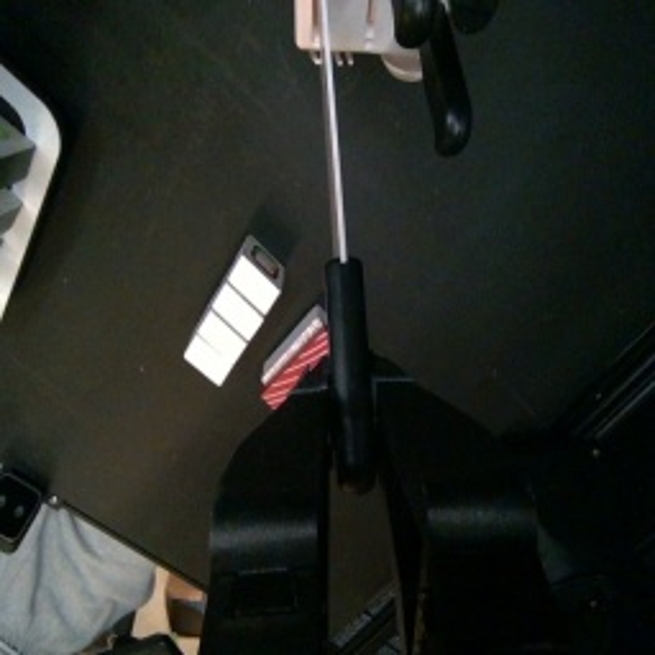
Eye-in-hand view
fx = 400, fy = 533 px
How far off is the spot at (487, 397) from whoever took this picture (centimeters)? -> ~38.9 cm.
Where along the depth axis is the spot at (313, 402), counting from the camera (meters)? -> ~0.105 m.
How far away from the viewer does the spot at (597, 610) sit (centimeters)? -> ~36.3 cm.
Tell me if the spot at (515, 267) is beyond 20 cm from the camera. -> Yes.
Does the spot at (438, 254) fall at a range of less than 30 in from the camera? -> Yes.
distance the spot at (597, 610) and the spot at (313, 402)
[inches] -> ~15.8 in.
